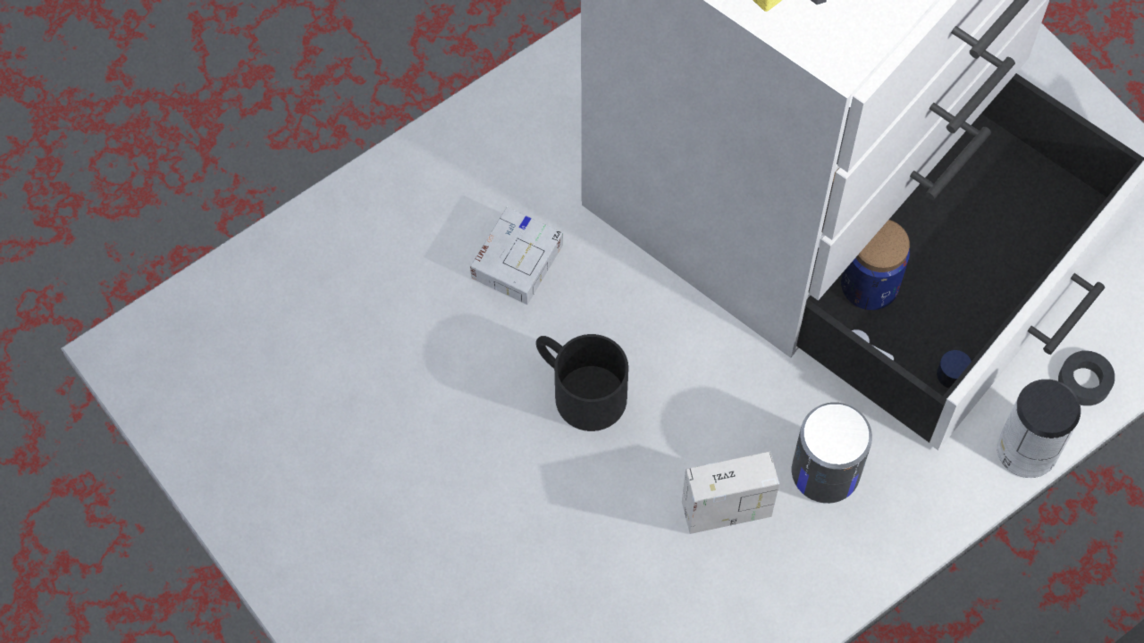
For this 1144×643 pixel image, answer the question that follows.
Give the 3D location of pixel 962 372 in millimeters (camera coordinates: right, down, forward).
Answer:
(421, 55, 2275)

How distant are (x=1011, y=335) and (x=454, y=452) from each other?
60.3 centimetres

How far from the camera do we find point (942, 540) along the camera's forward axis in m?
2.23

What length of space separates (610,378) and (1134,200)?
0.61 metres

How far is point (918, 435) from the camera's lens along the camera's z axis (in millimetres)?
2285

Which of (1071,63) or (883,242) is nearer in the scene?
(883,242)

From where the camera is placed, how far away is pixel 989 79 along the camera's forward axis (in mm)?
2071

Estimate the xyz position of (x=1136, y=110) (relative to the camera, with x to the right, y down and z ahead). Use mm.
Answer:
(947, -355, 3541)

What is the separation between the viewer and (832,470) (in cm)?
216.0

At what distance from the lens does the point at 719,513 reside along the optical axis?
2196mm

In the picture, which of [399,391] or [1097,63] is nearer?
[399,391]

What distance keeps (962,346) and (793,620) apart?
367mm

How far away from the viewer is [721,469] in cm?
216.3

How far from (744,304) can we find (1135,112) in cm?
148.9

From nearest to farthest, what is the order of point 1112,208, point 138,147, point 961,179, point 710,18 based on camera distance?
1. point 710,18
2. point 1112,208
3. point 961,179
4. point 138,147

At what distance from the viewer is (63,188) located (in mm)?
3487

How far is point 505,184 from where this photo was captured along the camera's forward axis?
2.42 metres
